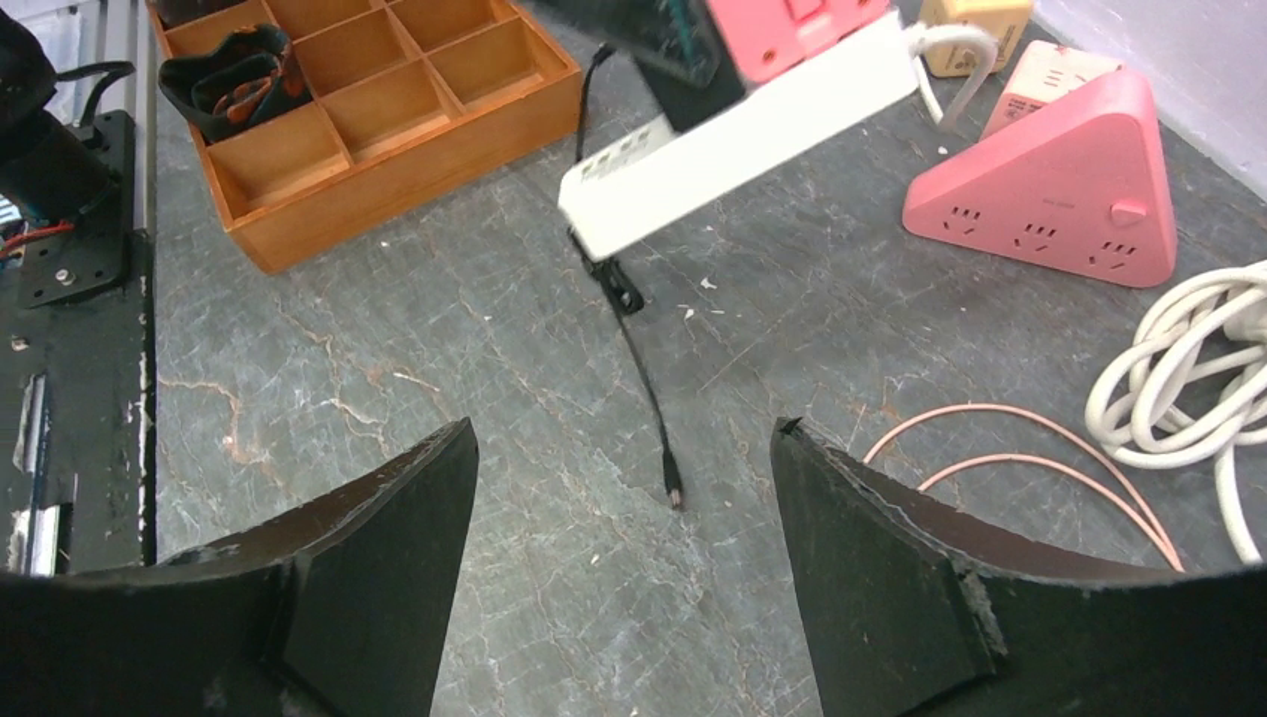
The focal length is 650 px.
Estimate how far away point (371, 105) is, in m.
0.483
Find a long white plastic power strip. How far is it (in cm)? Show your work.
Position in the image: (658, 172)
Endpoints: (569, 221), (908, 40)
Span in the image = √((908 − 569)² + (221 − 40)²) = 384 px
Real span ≈ 15.4 cm
Distance = focal length × real span ÷ span in the image = 650 × 15.4 ÷ 384 = 26.1 cm
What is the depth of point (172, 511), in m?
0.363
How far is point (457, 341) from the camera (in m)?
0.406
